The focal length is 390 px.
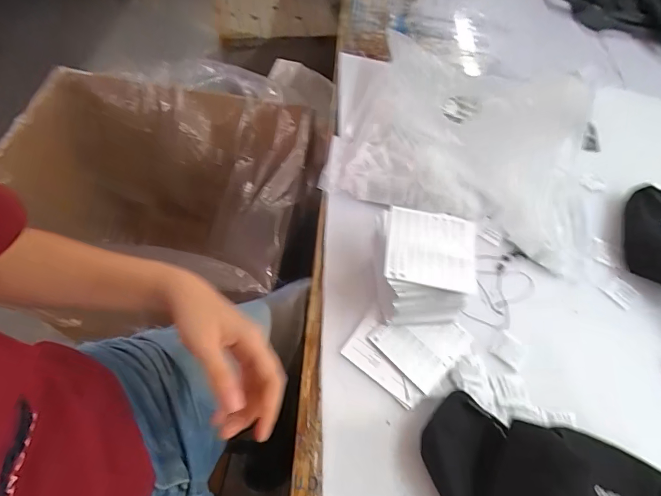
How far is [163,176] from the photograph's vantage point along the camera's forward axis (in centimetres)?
103.7

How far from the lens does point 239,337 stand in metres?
0.327

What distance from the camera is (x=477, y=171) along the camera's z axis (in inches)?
21.95

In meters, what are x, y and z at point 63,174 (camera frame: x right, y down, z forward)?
(-0.719, -0.197, 1.047)

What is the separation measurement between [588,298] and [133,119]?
1.001 metres

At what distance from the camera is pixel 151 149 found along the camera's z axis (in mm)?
990

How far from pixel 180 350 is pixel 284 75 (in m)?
0.956

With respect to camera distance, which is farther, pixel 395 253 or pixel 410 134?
pixel 410 134

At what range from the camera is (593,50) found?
861mm

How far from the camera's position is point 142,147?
3.243ft

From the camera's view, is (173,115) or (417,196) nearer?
(417,196)

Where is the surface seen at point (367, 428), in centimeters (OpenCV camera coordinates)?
(4.1, 19.6, 42.2)

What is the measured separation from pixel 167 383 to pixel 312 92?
1107 millimetres

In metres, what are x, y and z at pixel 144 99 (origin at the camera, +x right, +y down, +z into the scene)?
(-0.438, -0.350, 0.915)

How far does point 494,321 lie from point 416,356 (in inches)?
4.85

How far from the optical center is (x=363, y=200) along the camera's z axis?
22.86 inches

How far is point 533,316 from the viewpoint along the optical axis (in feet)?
1.684

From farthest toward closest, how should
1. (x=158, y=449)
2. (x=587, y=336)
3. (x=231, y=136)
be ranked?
(x=231, y=136), (x=587, y=336), (x=158, y=449)

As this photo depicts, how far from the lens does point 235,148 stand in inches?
37.57

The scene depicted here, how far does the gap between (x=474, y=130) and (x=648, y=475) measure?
0.437 meters

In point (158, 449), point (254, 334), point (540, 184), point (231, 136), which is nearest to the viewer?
point (254, 334)

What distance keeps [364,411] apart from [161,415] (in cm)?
21.6

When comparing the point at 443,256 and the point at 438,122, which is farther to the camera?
the point at 438,122
